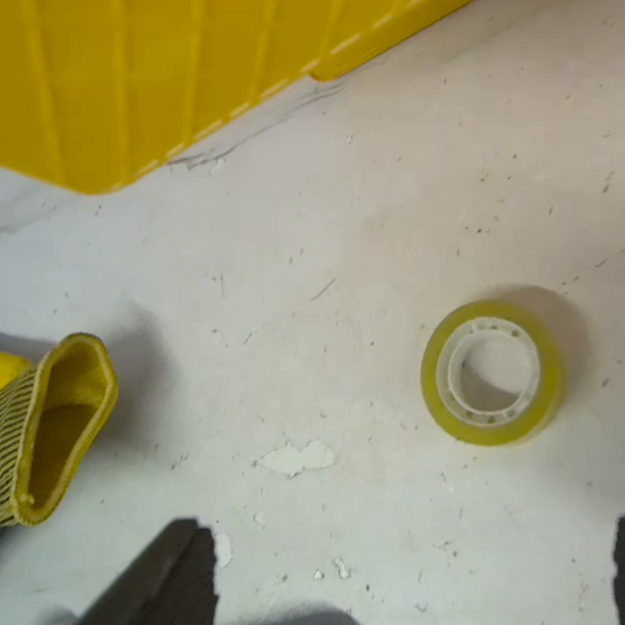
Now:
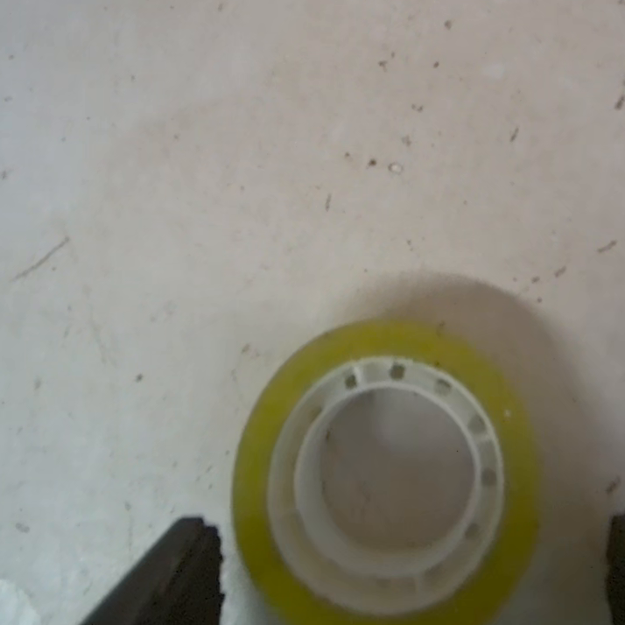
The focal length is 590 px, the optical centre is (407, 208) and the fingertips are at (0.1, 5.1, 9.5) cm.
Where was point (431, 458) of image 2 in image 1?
[512, 368]
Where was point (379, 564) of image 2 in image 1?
[487, 411]
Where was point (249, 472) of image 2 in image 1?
[427, 371]
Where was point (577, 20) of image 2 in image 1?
[582, 147]
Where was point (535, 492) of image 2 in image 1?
[559, 378]
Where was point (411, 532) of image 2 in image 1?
[502, 400]
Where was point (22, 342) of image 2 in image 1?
[316, 330]
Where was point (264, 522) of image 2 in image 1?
[435, 391]
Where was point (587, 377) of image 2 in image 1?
[592, 330]
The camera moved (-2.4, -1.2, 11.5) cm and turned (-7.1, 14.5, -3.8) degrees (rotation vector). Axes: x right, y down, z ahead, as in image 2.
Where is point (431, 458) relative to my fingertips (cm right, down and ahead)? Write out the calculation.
Match in image 1: (512, 368)
Lens distortion: small
Corrected for the turn = (512, 368) rotated by (7.1, -14.5, 3.8) degrees = (353, 292)
Shift in y = 292 − 458 = -166 px
Pixels from centre = 292 − 208 = 84 px
Depth = (focal length × move down − pixels from centre × move ahead) / shift = (590 × (-1.2) − 84 × 11.5) / (-166) = (-708 − 966) / (-166) = -1674 / (-166) = 10.1 cm
Right of the camera ≈ 0.4 cm
Down from the camera ≈ 4.0 cm
From the fingertips = (right, down, depth) − fingertips = (0.4, 4.0, 10.1) − (0.1, 5.1, 9.5) = (0.3, -1.1, 0.6) cm
Between the fingers? maybe
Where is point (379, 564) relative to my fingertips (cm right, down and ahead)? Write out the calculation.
Match in image 1: (487, 411)
Lens distortion: small
Corrected for the turn = (487, 411) rotated by (7.1, -14.5, 3.8) degrees = (326, 332)
Shift in y = 332 − 564 = -232 px
Pixels from centre = 332 − 208 = 124 px
Depth = (focal length × move down − pixels from centre × move ahead) / shift = (590 × (-1.2) − 124 × 11.5) / (-232) = (-708 − 1426) / (-232) = -2134 / (-232) = 9.2 cm
Right of the camera ≈ -0.4 cm
Down from the camera ≈ 5.2 cm
From the fingertips = (right, down, depth) − fingertips = (-0.4, 5.2, 9.2) − (0.1, 5.1, 9.5) = (-0.5, 0.1, -0.3) cm
Between the fingers? yes
